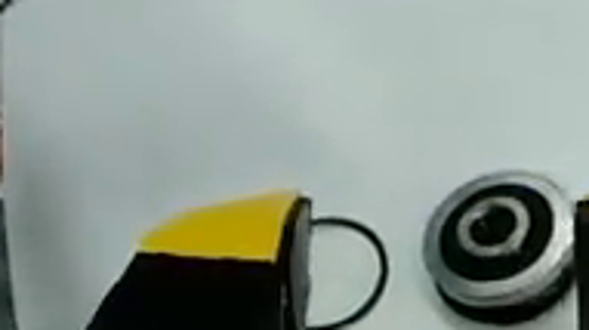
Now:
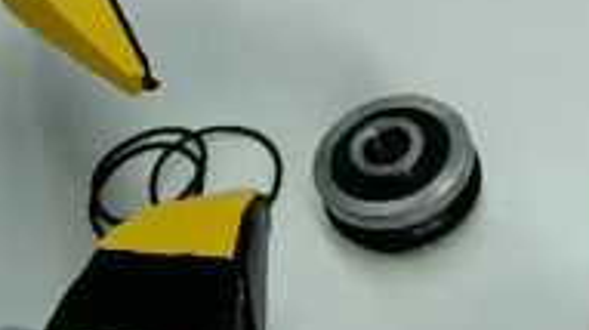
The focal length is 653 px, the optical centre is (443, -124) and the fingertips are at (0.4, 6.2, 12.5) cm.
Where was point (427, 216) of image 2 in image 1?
[542, 289]
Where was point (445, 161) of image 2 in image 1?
[551, 234]
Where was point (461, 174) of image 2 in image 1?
[566, 242]
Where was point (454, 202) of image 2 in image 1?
[564, 269]
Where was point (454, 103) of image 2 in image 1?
[545, 171]
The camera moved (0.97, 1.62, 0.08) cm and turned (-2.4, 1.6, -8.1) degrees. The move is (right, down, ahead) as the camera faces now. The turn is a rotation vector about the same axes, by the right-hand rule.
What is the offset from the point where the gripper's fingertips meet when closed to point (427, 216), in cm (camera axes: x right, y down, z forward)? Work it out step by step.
Same point in image 1: (542, 289)
Lens distortion: too large to triangulate
Depth by eye ≈ 13.8 cm
Right of the camera ≈ -0.4 cm
Down from the camera ≈ 8.0 cm
Offset = (right, down, depth) − fingertips = (-0.4, 8.0, 13.8) − (0.4, 6.2, 12.5) = (-0.8, 1.8, 1.3) cm
Between the fingers? maybe
